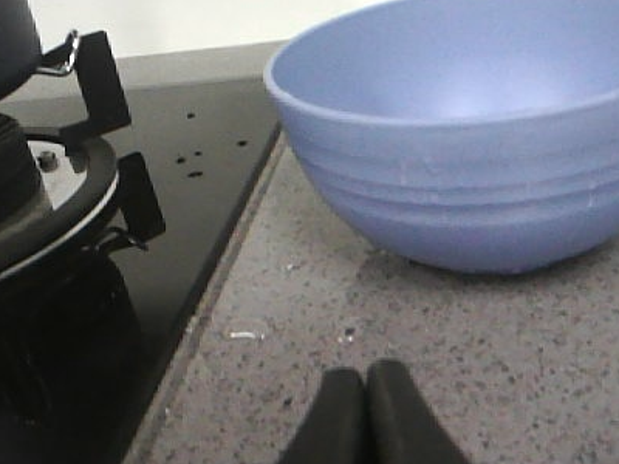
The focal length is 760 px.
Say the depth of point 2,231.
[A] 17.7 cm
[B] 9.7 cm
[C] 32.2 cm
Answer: C
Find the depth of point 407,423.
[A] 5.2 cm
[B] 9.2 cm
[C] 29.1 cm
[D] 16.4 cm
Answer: B
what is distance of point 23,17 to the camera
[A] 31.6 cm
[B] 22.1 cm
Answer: A
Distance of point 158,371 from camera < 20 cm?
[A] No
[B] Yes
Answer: A
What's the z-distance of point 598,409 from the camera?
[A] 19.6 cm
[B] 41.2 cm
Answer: A
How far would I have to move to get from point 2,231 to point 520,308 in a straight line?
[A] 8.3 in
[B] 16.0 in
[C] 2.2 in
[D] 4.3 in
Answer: A
